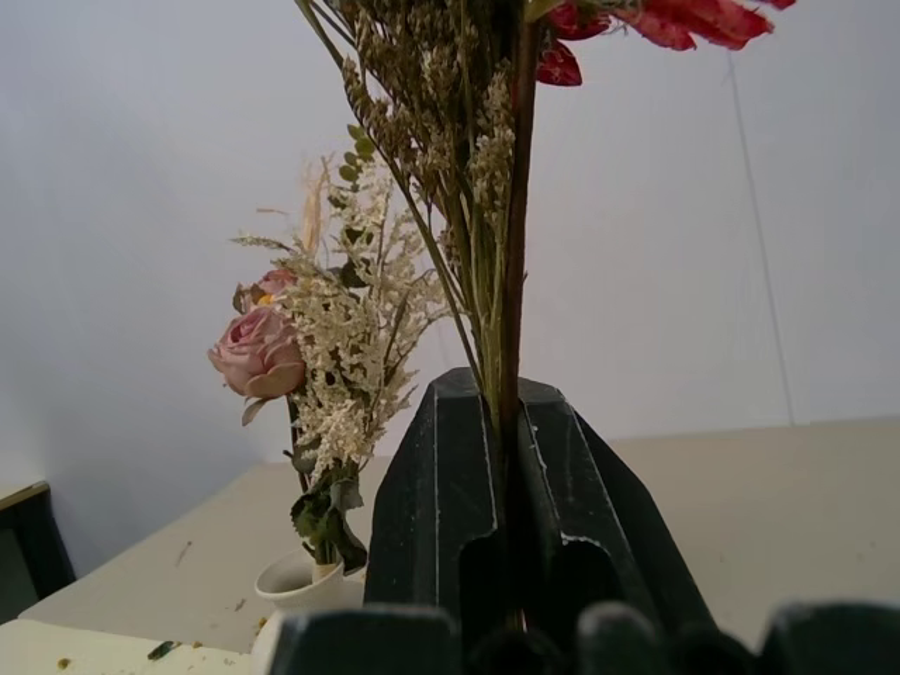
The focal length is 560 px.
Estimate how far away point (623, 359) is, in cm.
64.3
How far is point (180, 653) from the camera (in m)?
0.473
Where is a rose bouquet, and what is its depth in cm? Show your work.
Position in the image: (324, 333)
Edge pixels: (238, 314), (408, 368)
Span in pixels = sqrt((408 - 238)**2 + (368 - 314)**2) = 178 px
Actual span ~ 8.2 cm
Distance from the camera = focal length * actual span / span in pixels = 560 * 8.2 / 178 = 25.8 cm
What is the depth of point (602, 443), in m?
0.071
